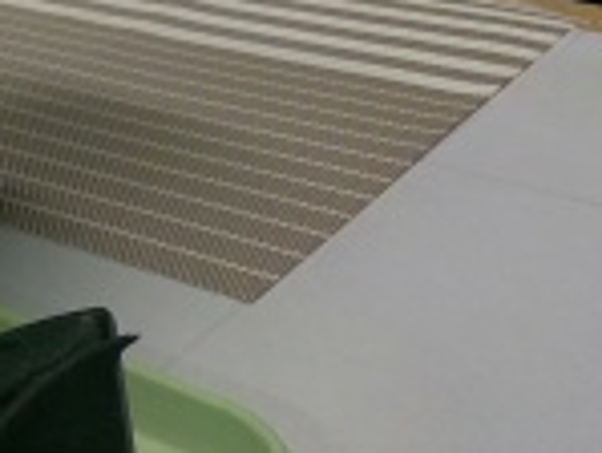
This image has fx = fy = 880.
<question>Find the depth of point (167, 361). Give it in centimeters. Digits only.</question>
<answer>22.7</answer>
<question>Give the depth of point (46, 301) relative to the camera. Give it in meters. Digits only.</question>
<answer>0.256</answer>
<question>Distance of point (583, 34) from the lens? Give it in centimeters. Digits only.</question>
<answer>40.0</answer>
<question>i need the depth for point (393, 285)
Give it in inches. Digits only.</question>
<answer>9.6</answer>
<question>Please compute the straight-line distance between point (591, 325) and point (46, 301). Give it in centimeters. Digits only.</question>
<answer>14.7</answer>
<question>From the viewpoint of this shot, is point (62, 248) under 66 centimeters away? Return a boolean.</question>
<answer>True</answer>
